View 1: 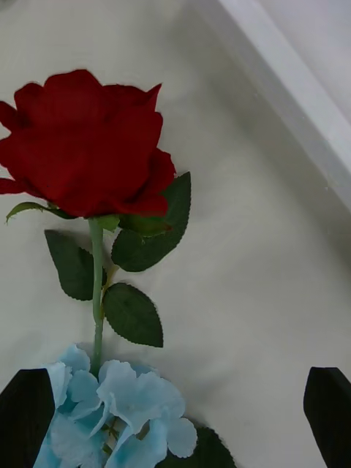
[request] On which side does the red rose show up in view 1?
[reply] left
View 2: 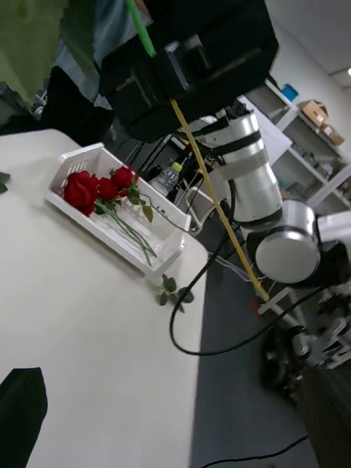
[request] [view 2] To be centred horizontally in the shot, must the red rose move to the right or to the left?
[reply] right
